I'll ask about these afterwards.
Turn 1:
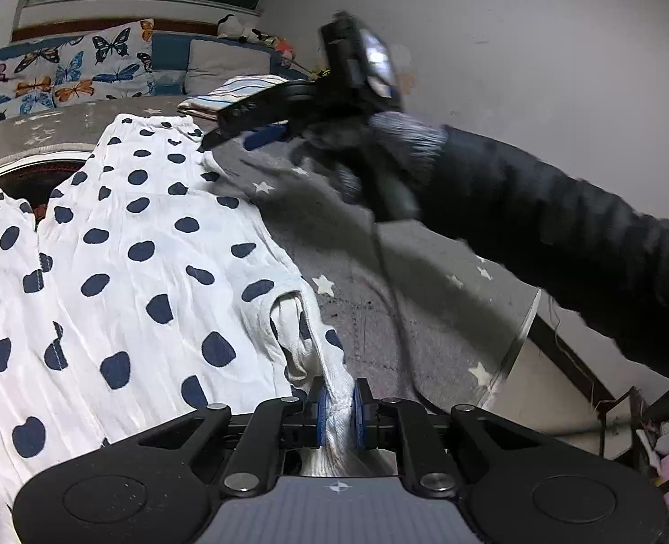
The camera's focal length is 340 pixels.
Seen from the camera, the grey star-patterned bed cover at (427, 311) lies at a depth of 28.6cm.
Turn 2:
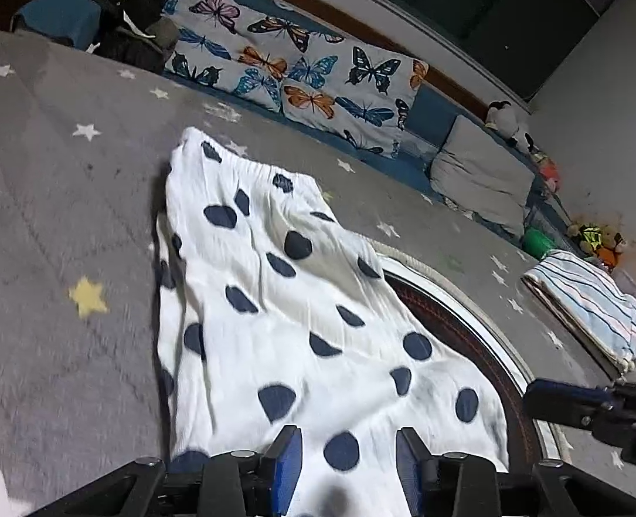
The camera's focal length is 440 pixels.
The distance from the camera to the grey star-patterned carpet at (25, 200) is 20.0cm.
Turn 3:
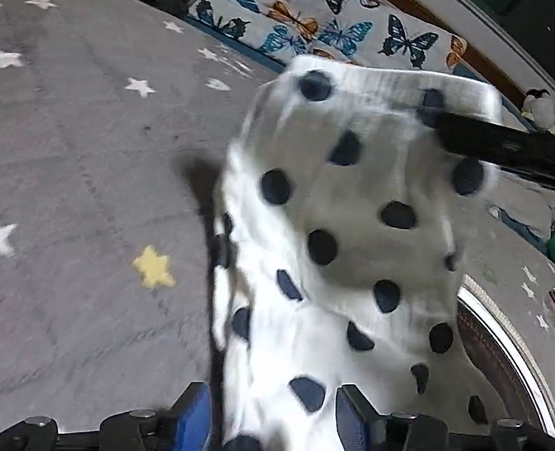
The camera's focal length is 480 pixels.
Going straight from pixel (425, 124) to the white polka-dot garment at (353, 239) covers 6.9cm.
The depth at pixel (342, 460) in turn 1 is 13.1cm.
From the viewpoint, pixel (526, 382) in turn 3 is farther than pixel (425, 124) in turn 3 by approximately 13.3cm.
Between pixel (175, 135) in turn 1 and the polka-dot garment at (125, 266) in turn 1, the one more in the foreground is the polka-dot garment at (125, 266) in turn 1.
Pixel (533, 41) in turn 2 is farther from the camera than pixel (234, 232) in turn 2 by 228.4cm.
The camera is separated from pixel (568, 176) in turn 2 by 231.9cm.
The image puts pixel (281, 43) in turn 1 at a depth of 206.7cm.
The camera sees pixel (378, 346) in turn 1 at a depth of 23.2cm.
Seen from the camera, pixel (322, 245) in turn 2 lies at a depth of 26.2cm.
